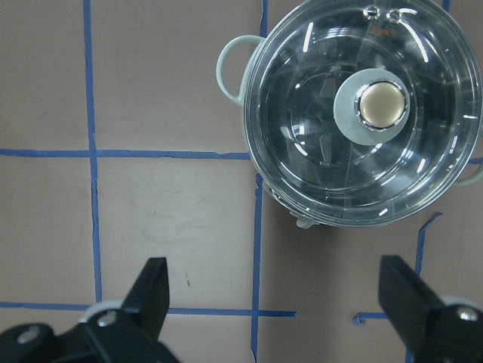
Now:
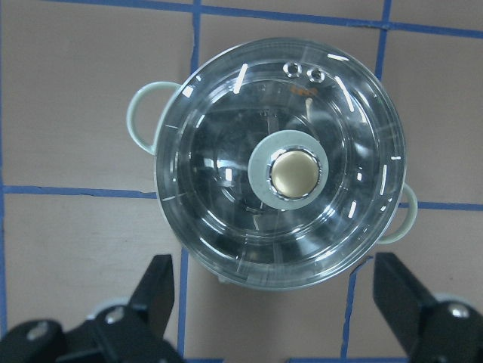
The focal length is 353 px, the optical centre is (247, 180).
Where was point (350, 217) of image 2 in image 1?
[429, 156]
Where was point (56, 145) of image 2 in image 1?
[142, 112]
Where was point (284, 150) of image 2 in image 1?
[369, 85]
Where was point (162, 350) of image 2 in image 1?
on the gripper
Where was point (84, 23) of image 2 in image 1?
out of view
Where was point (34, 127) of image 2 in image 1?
[122, 96]
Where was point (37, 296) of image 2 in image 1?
[126, 251]
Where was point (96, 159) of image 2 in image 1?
[177, 124]
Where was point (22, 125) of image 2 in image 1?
[111, 95]
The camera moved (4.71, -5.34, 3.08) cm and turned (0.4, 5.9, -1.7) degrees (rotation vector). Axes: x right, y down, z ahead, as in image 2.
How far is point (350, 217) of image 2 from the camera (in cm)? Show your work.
Match in image 1: (429, 156)
Lens distortion: small
With the camera's turn undone = (429, 156) rotated by (-0.4, -5.9, 1.7) degrees = (386, 164)
Parallax in y = 164 - 217 = -53 px
Pixels from centre = 164 - 180 = -16 px
Depth = (focal length * move down - pixels from centre * move ahead) / parallax = (353 * (-5.34) - (-16) * 3.08) / (-53) = (-1885.02 - (-49.28)) / (-53) = -1835.74 / (-53) = 34.6 cm
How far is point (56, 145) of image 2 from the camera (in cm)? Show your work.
Match in image 1: (142, 112)
Lens distortion: small
With the camera's turn undone = (142, 112) rotated by (-0.4, -5.9, 1.7) degrees = (103, 108)
Parallax in x = 103 - 56 = 47 px
Pixels from centre = 103 - 247 = -144 px
Depth = (focal length * move right - pixels from centre * move ahead) / parallax = (353 * 4.71 - (-144) * 3.08) / 47 = (1662.63 - (-443.52)) / 47 = 2106.15 / 47 = 44.8 cm
